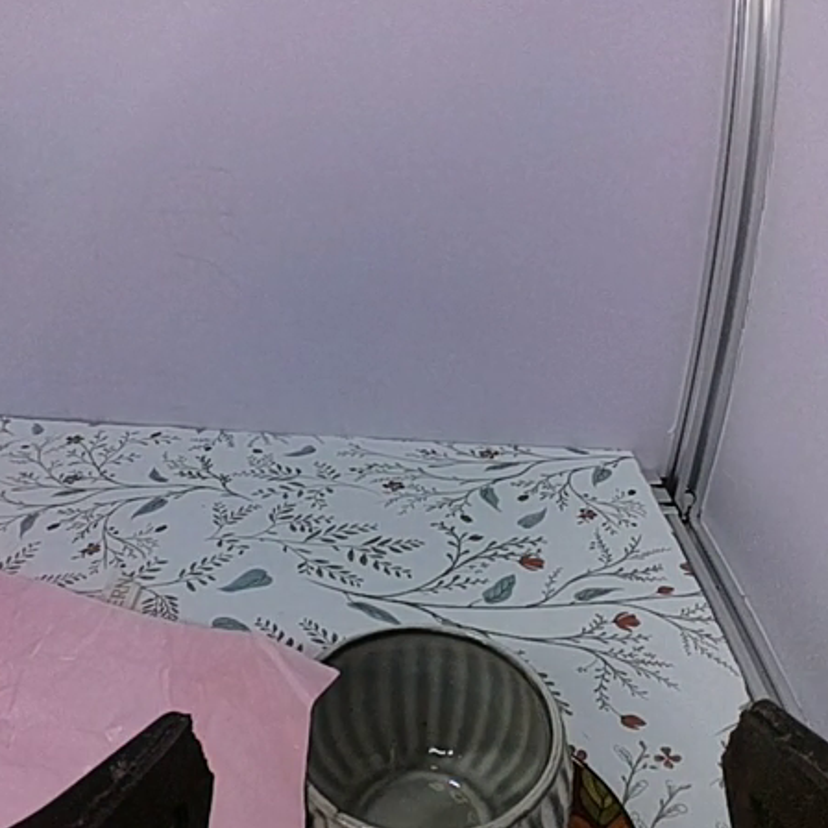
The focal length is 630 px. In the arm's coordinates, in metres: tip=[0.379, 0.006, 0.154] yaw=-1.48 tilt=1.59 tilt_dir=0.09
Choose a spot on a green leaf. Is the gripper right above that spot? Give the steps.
Green leaf: at (254, 579)
Spot straight below the gripper: below the image
Error right in the image ~ -0.115 m
Error up in the image ~ 0.222 m
Image right, in the arm's axes = (cos(yaw), sin(yaw)) = (cos(-1.48), sin(-1.48)) = (0.091, -0.996)
Image up, in the arm's axes = (-sin(yaw), cos(yaw)) = (0.996, 0.091)
Move = error right * image right + error up * image up = -0.115 * (0.091, -0.996) + 0.222 * (0.996, 0.091) = (0.211, 0.135) m
New position = tip + move = (0.379, 0.006) + (0.211, 0.135) = (0.590, 0.141) m
Length of the move = sqrt(0.211**2 + 0.135**2) = 0.250 m
Lined up (within 0.02 m)? 0.250 >= 0.02, so no
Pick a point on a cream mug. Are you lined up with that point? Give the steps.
Cream mug: at (438, 745)
Spot straight below the gripper: below the image
Error right in the image ~ -0.004 m
Error up in the image ~ 0.096 m
Image right, in the arm's axes = (cos(yaw), sin(yaw)) = (cos(-1.48), sin(-1.48)) = (0.091, -0.996)
Image up, in the arm's axes = (-sin(yaw), cos(yaw)) = (0.996, 0.091)
Move = error right * image right + error up * image up = -0.004 * (0.091, -0.996) + 0.096 * (0.996, 0.091) = (0.095, 0.013) m
New position = tip + move = (0.379, 0.006) + (0.095, 0.013) = (0.474, 0.019) m
Length of the move = sqrt(0.095**2 + 0.013**2) = 0.096 m
Lined up (within 0.02 m)? 0.096 >= 0.02, so no
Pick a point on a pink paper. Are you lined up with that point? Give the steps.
Pink paper: at (6, 681)
Spot straight below the gripper: below the image
Error right in the image ~ -0.205 m
Error up in the image ~ 0.093 m
Image right, in the arm's axes = (cos(yaw), sin(yaw)) = (cos(-1.48), sin(-1.48)) = (0.091, -0.996)
Image up, in the arm's axes = (-sin(yaw), cos(yaw)) = (0.996, 0.091)
Move = error right * image right + error up * image up = -0.205 * (0.091, -0.996) + 0.093 * (0.996, 0.091) = (0.074, 0.213) m
New position = tip + move = (0.379, 0.006) + (0.074, 0.213) = (0.453, 0.219) m
Length of the move = sqrt(0.074**2 + 0.213**2) = 0.225 m
Lined up (within 0.02 m)? 0.225 >= 0.02, so no
